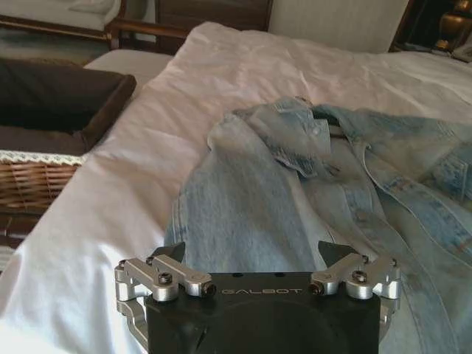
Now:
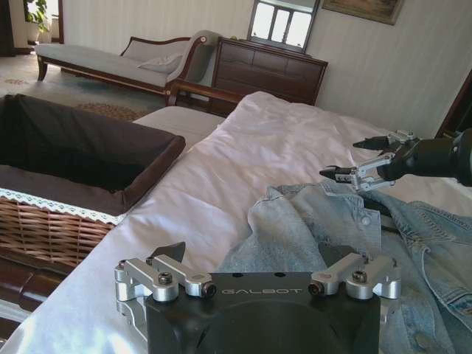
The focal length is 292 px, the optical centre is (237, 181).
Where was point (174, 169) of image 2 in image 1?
[129, 108]
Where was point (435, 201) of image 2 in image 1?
[380, 108]
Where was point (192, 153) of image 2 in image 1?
[145, 91]
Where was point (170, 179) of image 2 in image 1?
[127, 117]
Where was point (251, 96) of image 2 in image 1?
[199, 29]
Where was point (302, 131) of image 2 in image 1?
[254, 58]
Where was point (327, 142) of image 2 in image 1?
[279, 66]
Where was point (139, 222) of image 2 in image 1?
[104, 157]
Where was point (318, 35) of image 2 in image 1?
out of view
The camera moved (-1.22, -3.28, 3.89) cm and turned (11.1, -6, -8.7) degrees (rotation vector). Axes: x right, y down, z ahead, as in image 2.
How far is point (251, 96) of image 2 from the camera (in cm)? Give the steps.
In image 1: (199, 29)
Lens distortion: small
Without the rotation = (199, 29) rotated by (-11.1, 6, 8.7) degrees = (249, 94)
Parallax in x = 249 - 251 = -2 px, too small to triangulate
Depth by eye ≈ 151.5 cm
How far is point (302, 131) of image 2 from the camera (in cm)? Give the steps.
In image 1: (254, 58)
Lens distortion: small
Without the rotation = (254, 58) rotated by (-11.1, 6, 8.7) degrees = (297, 125)
Parallax in y = 125 - 131 = -6 px, too small to triangulate
Depth by eye ≈ 110.8 cm
